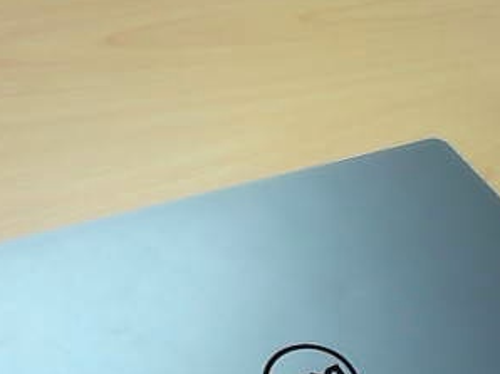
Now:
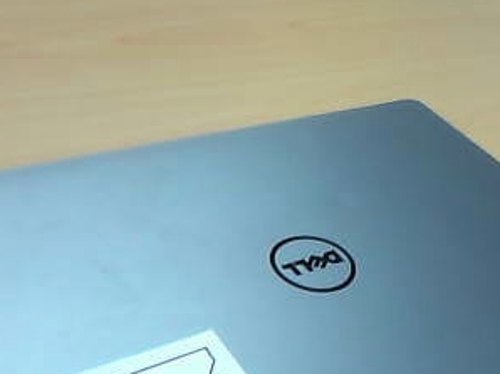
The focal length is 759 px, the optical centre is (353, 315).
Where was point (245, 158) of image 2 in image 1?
[241, 230]
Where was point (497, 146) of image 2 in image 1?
out of view
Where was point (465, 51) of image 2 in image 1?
[498, 56]
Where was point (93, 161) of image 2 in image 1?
[62, 240]
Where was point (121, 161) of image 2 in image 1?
[96, 239]
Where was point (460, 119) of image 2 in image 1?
[488, 154]
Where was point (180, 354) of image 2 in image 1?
out of view
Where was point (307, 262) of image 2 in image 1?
out of view
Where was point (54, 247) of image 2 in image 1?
[9, 371]
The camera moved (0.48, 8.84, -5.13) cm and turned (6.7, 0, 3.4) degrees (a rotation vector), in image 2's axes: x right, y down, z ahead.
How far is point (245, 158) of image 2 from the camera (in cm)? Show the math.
Same point in image 1: (241, 230)
Lens distortion: small
With the camera's turn undone = (241, 230) rotated by (-6.7, 0, -3.4) degrees = (239, 326)
Shift in y = 326 - 158 = 168 px
Pixels from centre = 326 - 315 = 11 px
Depth = (focal length * move down - pixels from centre * move ahead) / shift = (759 * 8.84 - 11 * (-5.13)) / 168 = (6709.56 - (-56.43)) / 168 = 6765.99 / 168 = 40.3 cm
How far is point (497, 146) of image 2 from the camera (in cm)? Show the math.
Same point in image 1: out of view, so can't triangulate
Depth: about 51.7 cm
